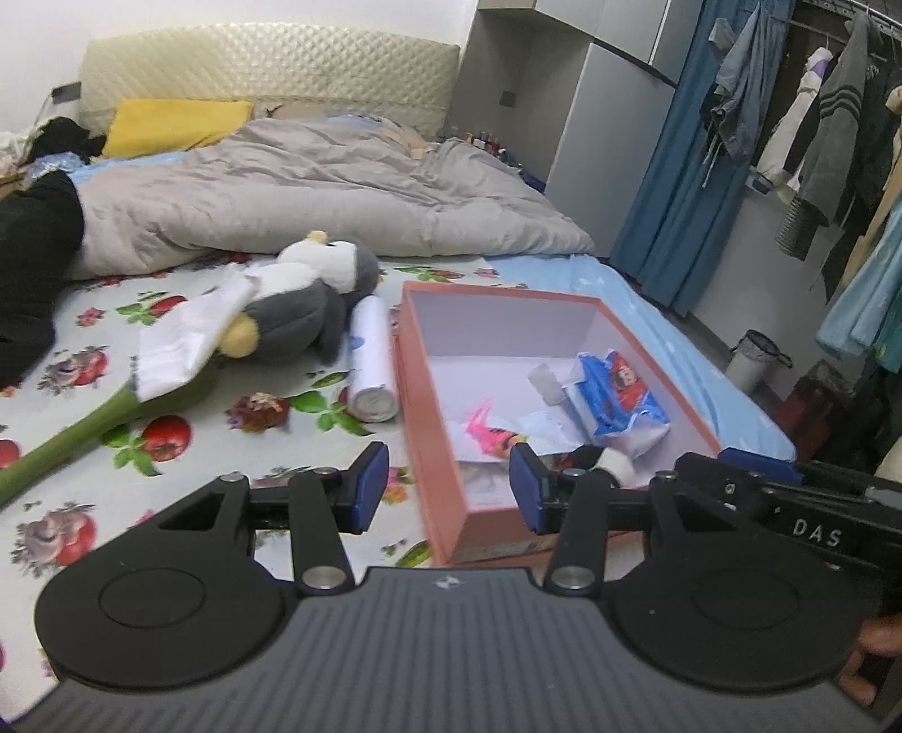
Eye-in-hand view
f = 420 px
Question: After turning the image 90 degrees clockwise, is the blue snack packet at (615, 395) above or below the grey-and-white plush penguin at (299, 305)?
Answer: Below.

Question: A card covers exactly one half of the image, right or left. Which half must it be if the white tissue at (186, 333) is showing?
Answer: Right.

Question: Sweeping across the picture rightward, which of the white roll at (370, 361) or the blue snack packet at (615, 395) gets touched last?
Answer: The blue snack packet.

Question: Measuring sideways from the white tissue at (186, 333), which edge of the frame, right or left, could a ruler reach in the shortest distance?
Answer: Left.

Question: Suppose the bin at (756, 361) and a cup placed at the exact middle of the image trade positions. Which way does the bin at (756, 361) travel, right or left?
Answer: Left.

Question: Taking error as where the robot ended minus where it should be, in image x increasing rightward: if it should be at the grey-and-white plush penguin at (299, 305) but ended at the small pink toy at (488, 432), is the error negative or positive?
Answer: Positive.

